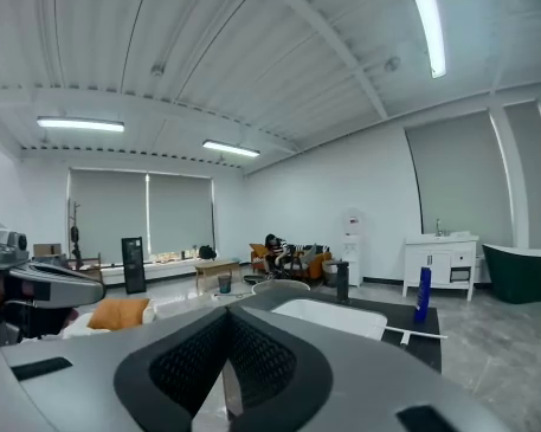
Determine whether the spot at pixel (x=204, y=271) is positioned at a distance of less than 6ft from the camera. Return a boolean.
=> False
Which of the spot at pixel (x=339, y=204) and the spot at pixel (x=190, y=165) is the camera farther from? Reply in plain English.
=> I'd go with the spot at pixel (x=190, y=165).
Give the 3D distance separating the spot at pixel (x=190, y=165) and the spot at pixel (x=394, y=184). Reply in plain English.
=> Roughly 13.8ft in a straight line.
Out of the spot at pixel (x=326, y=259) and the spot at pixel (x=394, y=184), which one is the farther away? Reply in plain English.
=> The spot at pixel (x=326, y=259) sits farther back.
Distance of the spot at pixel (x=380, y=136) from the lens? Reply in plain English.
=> The depth is 9.3ft.
